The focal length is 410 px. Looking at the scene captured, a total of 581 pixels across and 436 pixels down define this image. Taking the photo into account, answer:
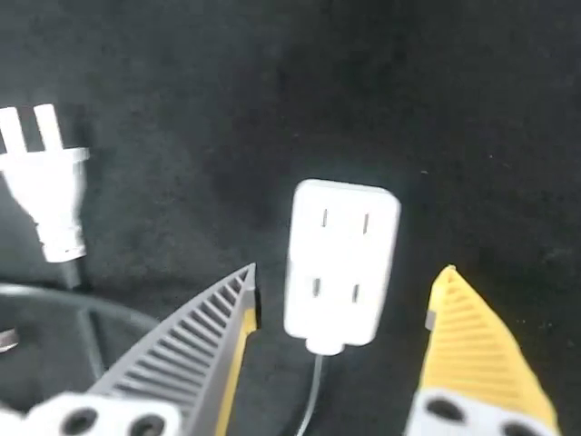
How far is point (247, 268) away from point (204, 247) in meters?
0.034

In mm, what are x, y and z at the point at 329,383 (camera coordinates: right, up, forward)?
(18, -63, 153)

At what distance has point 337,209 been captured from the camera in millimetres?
131

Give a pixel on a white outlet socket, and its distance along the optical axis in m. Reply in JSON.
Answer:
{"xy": [342, 263], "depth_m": 0.134}

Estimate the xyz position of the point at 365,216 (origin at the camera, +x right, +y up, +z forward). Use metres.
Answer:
(0.027, -0.001, 0.131)

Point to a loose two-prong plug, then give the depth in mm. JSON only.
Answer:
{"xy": [44, 195], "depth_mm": 139}

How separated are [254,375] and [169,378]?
0.255ft

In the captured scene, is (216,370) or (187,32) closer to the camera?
(216,370)

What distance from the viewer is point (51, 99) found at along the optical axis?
143 millimetres

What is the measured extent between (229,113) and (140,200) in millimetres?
44

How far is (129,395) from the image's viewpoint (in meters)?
0.077

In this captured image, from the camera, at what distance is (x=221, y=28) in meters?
0.136

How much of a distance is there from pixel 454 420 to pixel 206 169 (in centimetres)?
10.5

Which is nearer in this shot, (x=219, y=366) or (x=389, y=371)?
(x=219, y=366)

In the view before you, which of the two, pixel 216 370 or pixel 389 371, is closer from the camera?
pixel 216 370

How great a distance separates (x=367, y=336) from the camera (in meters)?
0.138

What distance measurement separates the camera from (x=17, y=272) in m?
0.154

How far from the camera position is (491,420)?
6.9cm

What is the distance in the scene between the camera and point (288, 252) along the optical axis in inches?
5.77
